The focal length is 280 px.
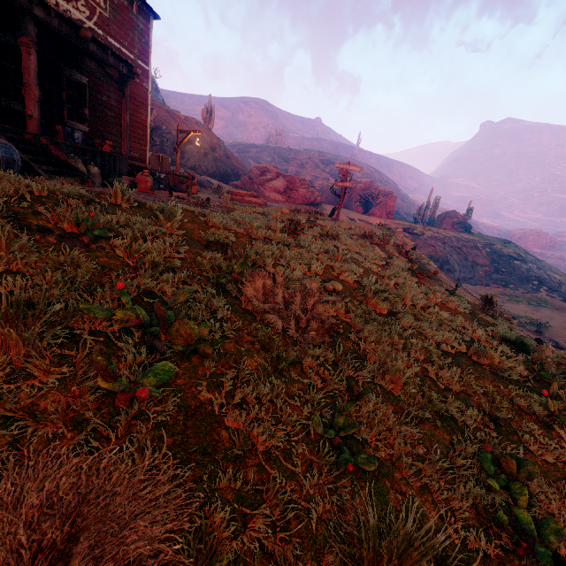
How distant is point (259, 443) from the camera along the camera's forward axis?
1.97 m

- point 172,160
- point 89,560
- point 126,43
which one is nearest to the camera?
point 89,560

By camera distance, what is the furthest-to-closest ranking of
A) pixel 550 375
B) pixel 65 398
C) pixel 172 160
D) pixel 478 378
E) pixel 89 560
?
pixel 172 160, pixel 550 375, pixel 478 378, pixel 65 398, pixel 89 560

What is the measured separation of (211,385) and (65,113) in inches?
456

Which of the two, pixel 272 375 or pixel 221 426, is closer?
pixel 221 426

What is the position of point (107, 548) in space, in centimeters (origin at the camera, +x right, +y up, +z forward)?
(-67, -101, 108)

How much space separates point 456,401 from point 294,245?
4.17m

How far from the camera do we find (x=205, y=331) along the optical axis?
7.95ft

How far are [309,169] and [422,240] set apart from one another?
117 ft

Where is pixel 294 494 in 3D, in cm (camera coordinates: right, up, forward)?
(8, -135, 180)

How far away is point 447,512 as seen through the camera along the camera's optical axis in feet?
6.70

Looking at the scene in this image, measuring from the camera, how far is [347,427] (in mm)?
2158

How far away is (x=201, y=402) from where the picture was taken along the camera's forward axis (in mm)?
2090

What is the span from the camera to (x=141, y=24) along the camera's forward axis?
462 inches

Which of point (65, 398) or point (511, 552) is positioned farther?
point (511, 552)

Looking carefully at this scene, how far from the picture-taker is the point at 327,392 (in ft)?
8.93

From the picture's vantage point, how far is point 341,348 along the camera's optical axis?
3.27m

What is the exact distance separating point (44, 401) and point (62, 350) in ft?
1.16

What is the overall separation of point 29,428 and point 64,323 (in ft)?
2.42

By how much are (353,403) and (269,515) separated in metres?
1.01

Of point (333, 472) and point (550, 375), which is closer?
point (333, 472)

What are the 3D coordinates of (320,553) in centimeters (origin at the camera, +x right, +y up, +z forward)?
(21, -150, 157)

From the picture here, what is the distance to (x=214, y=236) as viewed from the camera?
497cm
